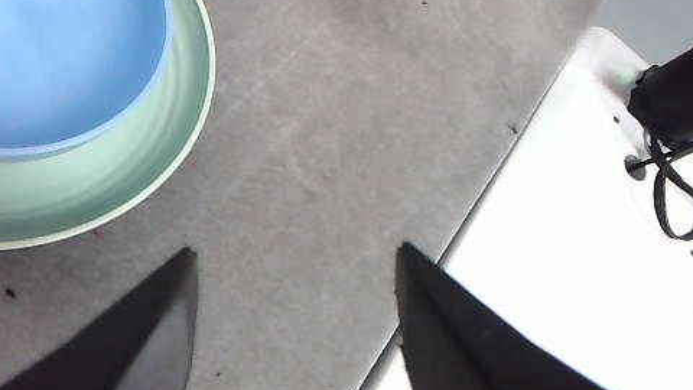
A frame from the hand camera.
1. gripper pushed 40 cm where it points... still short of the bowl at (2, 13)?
no
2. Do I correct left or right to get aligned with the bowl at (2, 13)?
left
